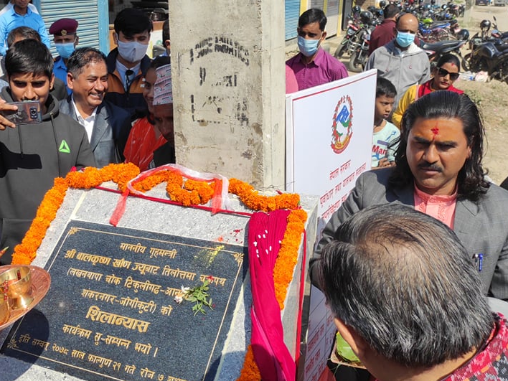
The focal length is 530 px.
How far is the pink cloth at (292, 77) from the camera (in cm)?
415.6
